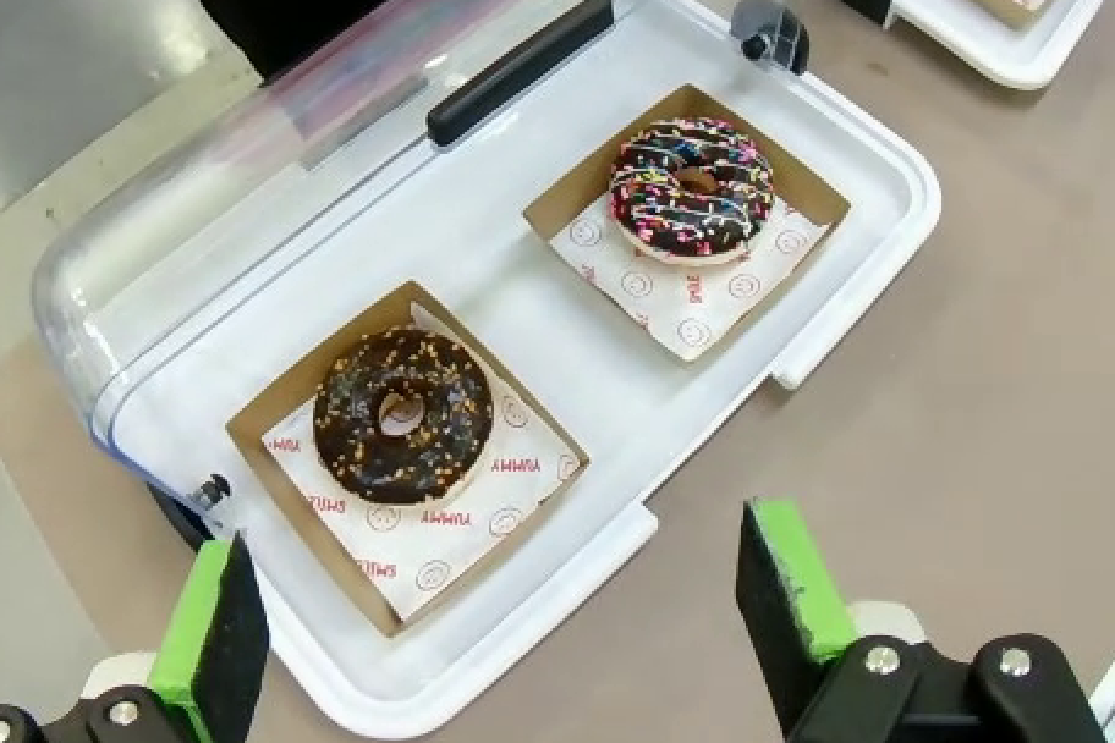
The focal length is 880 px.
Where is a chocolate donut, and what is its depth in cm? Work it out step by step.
Location: (416, 465)
Edges: (367, 499), (437, 335)
Apparent size = √((437 − 367)² + (499 − 335)²) = 178 px
Actual size ≈ 9.0 cm
Distance = focal length × actual size / apparent size = 880 × 9.0 / 178 = 44.5 cm
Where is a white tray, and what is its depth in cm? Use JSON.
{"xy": [421, 213], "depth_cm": 53.1}
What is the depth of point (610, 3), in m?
0.342
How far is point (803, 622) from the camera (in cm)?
10.1
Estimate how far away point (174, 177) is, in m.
0.346
